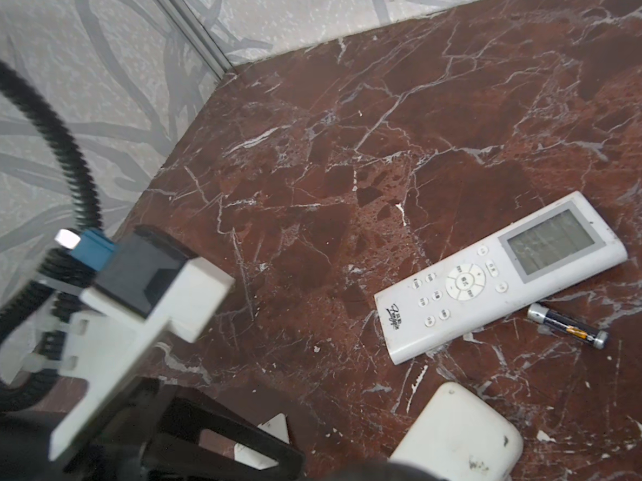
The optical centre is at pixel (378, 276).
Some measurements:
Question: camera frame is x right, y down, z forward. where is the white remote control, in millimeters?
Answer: (118, -23, 228)

